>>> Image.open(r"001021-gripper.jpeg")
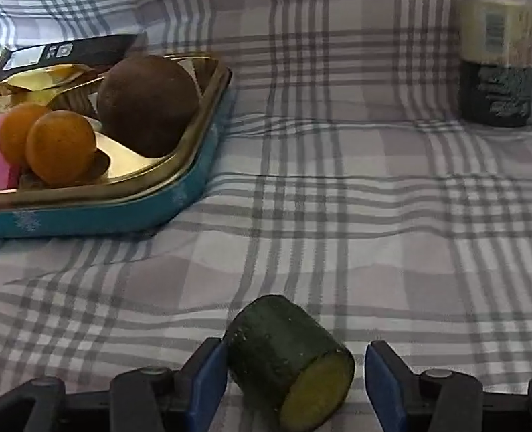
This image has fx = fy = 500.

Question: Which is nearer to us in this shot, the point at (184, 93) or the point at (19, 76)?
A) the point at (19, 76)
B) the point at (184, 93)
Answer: B)

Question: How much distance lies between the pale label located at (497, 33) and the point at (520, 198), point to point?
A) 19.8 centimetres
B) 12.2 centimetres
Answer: B)

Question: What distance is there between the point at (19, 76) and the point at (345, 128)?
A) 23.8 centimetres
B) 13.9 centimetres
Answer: A)

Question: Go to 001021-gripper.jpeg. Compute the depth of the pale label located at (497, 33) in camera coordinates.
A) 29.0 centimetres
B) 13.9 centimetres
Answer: A)

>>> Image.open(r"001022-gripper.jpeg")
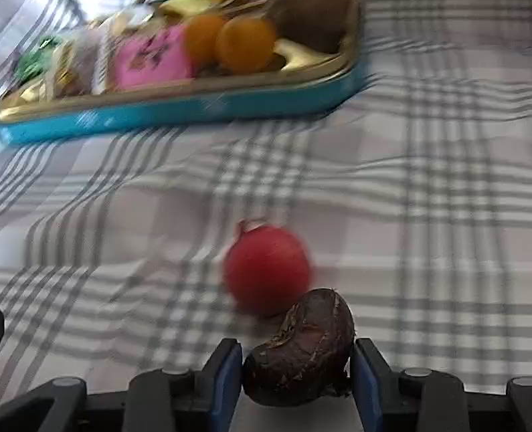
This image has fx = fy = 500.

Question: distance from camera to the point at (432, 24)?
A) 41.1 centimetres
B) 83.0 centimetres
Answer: A)

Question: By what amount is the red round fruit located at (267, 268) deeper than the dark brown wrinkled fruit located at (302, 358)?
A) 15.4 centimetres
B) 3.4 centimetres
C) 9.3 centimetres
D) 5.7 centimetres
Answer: D)

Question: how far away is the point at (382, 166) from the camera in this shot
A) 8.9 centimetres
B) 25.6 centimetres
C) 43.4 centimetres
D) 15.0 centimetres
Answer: B)

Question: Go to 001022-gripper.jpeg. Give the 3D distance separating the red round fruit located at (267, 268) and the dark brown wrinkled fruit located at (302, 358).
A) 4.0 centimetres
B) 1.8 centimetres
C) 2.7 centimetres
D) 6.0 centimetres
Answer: D)

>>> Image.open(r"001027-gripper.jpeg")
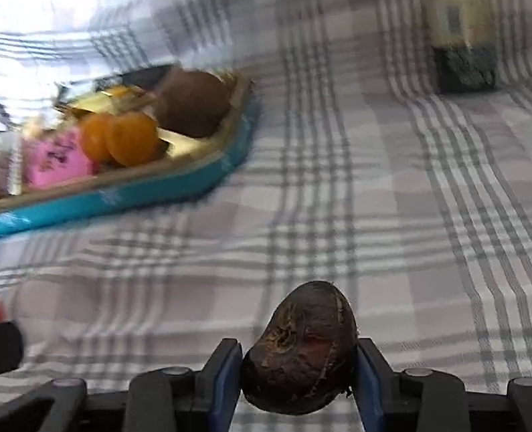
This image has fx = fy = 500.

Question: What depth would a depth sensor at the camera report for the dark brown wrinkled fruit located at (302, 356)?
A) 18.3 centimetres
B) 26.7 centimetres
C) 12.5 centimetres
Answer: C)

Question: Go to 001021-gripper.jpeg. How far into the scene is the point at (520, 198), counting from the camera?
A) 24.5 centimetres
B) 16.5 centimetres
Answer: A)

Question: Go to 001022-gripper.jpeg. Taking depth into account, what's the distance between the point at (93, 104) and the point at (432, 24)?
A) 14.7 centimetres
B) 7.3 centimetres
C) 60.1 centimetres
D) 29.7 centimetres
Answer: D)

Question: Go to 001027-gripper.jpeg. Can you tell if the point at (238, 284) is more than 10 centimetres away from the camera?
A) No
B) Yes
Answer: B)

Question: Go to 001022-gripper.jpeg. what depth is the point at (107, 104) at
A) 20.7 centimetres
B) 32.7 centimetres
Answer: B)

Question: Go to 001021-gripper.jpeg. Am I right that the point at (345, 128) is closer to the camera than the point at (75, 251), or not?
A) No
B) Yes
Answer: A)

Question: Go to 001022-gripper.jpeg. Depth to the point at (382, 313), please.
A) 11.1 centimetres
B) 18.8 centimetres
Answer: B)

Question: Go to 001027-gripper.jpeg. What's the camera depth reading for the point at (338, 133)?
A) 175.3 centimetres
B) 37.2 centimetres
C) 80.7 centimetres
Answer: B)

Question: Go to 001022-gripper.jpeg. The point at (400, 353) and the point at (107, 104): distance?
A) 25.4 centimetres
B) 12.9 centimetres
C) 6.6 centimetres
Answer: A)

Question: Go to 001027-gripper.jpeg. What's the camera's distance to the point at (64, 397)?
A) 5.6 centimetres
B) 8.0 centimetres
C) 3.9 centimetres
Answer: B)

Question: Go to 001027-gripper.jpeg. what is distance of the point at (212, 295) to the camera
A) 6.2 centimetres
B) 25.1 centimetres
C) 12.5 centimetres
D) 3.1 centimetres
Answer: B)

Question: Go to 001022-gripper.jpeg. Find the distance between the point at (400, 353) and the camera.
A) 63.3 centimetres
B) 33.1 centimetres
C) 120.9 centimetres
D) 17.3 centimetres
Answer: D)

